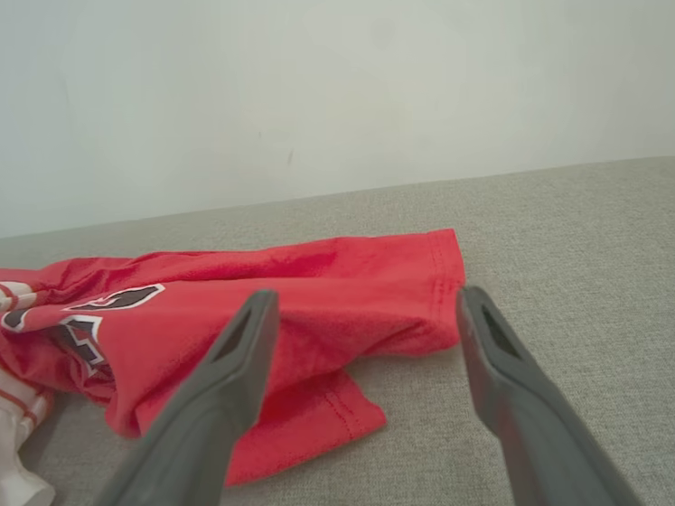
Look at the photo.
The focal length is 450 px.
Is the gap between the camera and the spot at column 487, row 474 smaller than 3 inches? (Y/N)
N
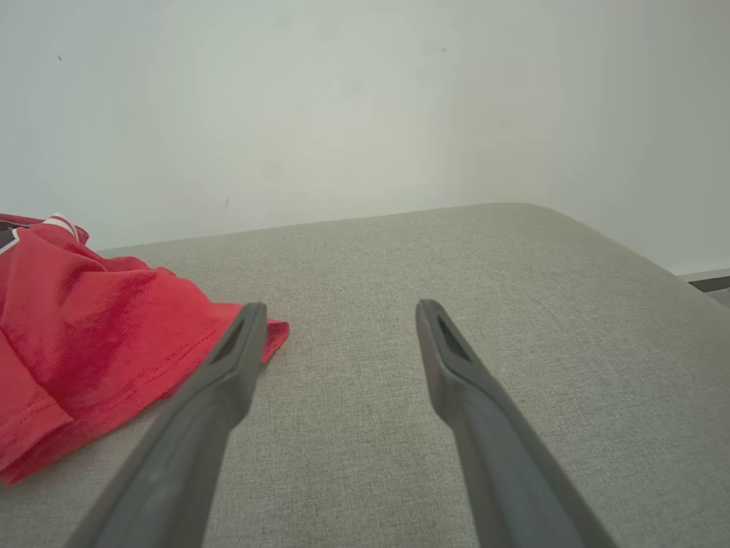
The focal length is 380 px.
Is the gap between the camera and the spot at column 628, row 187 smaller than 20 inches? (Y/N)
N
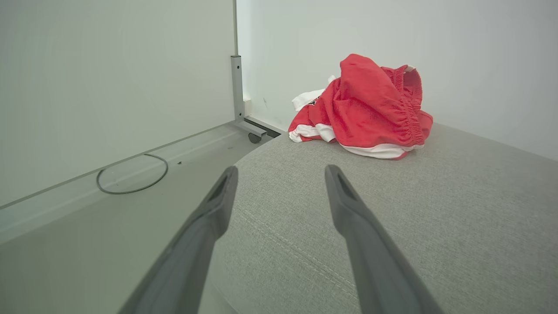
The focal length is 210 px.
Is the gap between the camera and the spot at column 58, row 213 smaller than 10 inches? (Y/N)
N
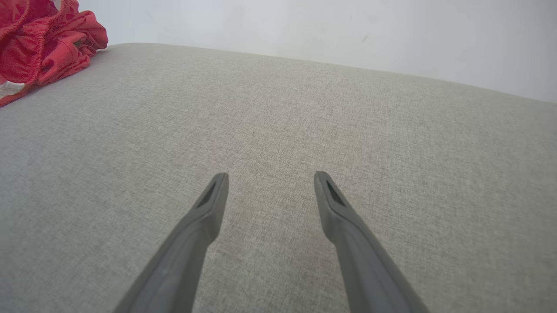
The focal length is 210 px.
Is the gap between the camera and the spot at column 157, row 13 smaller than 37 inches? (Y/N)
Y
